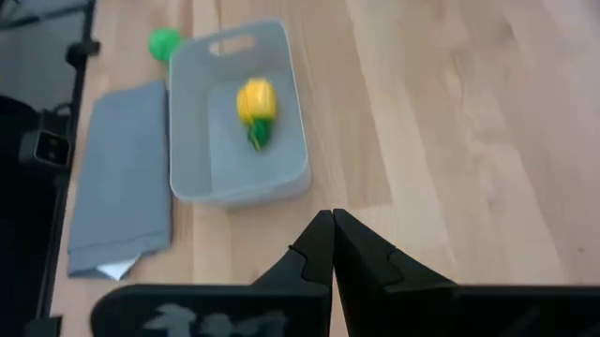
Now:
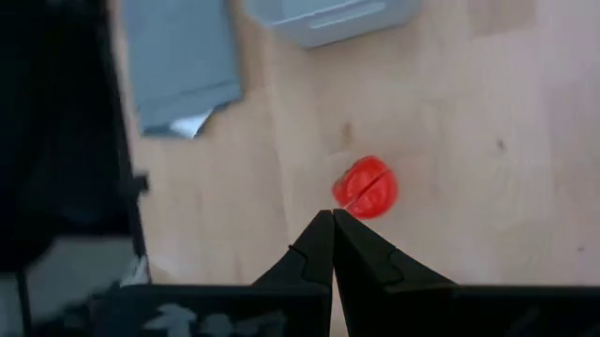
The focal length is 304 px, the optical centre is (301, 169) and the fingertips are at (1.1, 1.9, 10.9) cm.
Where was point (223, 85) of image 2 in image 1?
[153, 236]
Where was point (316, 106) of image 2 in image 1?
[233, 254]
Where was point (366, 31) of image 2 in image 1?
[274, 200]
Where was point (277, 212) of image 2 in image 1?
out of view
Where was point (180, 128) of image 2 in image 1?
[107, 270]
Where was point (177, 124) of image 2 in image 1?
[105, 266]
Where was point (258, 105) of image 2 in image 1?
[183, 255]
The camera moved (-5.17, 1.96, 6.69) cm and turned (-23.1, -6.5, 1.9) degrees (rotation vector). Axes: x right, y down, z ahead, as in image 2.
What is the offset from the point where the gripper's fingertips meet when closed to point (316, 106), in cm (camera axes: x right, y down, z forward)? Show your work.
Same point in image 1: (233, 254)
Lens distortion: small
Corrected for the turn = (233, 254) rotated by (23.1, 6.5, -1.9) degrees = (271, 130)
Parallax in x = 271 - 316 = -45 px
Pixels from centre = 271 - 301 = -30 px
Depth = (focal length × move right - pixels from centre × move ahead) / parallax = (304 × (-5.17) - (-30) × 6.69) / (-45) = (-1571.68 - (-200.7)) / (-45) = -1370.98 / (-45) = 30.5 cm
Right of the camera = (x - centre x) × depth / focal length = (316 - 301) × 30.5 / 304 = 1.5 cm
Down from the camera = (y - centre y) × depth / focal length = (106 - 169) × 30.5 / 304 = -6.3 cm
Offset = (right, down, depth) - fingertips = (1.5, -6.3, 30.5) - (1.1, 1.9, 10.9) = (0.4, -8.2, 19.6) cm
If I closed now, would that point be between the fingertips? no
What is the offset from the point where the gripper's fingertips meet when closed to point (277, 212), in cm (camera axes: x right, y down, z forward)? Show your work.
Same point in image 1: out of view, so can't triangulate
Depth by eye ≈ 31.5 cm
Right of the camera = (x - centre x) × depth / focal length = (277 - 301) × 31.5 / 304 = -2.5 cm
Down from the camera = (y - centre y) × depth / focal length = (212 - 169) × 31.5 / 304 = 4.5 cm
Offset = (right, down, depth) - fingertips = (-2.5, 4.5, 31.5) - (1.1, 1.9, 10.9) = (-3.6, 2.6, 20.6) cm
If I closed now, would that point be between the fingertips? no
